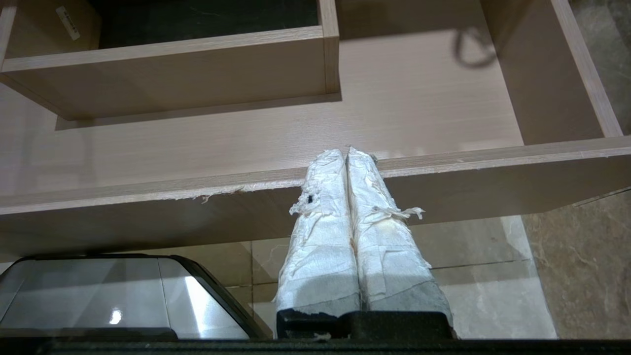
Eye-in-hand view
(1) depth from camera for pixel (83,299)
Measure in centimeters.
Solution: 41.6 cm.
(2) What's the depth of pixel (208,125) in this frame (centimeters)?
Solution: 47.3 cm.
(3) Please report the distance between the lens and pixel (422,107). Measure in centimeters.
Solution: 46.3 cm.
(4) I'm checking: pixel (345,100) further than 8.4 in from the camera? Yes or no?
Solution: Yes.
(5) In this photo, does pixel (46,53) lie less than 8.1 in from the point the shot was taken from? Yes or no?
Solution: No.
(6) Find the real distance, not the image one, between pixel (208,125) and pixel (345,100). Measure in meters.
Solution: 0.209 m.
